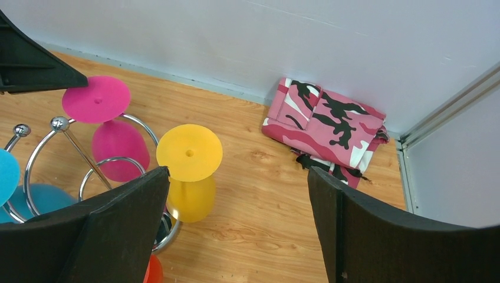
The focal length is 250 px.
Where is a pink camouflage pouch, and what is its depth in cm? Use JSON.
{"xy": [327, 125], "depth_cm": 57.1}
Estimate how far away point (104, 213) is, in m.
0.083
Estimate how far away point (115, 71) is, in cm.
63.9
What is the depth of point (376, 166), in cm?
63.0
